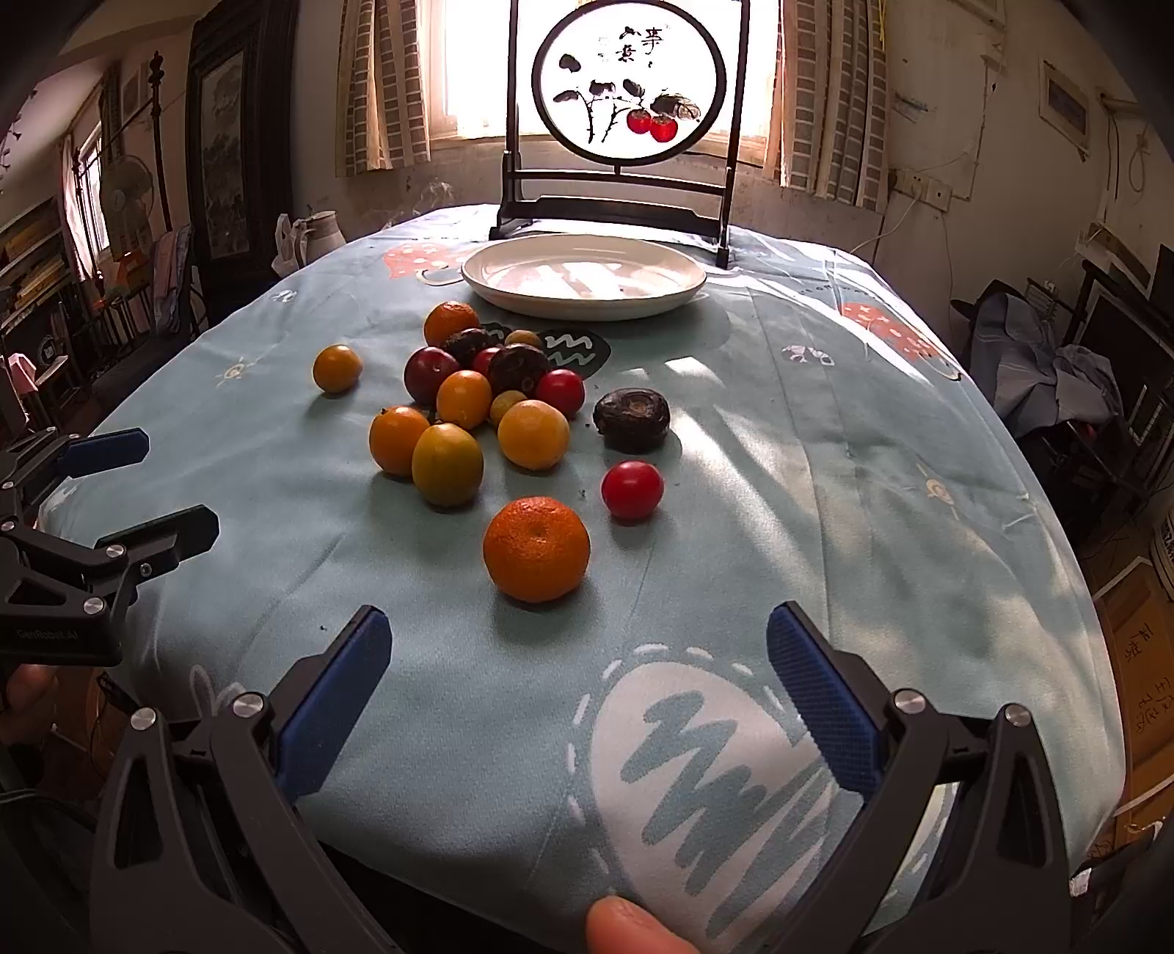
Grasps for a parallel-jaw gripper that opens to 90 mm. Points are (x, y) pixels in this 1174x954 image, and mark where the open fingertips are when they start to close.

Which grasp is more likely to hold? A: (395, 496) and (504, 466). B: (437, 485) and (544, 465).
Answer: A

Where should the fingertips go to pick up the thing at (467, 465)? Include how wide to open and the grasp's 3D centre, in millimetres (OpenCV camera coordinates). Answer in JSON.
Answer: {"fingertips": [[397, 492], [504, 470]], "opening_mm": 58, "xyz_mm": [-67, 2, 226]}

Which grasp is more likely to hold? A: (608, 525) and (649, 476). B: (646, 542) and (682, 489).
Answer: A

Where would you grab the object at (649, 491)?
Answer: [[616, 460], [641, 545]]

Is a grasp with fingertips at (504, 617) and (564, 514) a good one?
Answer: Yes

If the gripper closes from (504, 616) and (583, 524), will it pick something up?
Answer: Yes

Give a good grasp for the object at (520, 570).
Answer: [[460, 566], [612, 556]]

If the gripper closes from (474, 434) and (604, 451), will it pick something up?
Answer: Yes

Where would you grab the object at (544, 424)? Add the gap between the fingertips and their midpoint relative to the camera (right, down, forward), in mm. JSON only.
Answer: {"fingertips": [[465, 437], [608, 463]], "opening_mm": 85, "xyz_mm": [-27, -16, 250]}

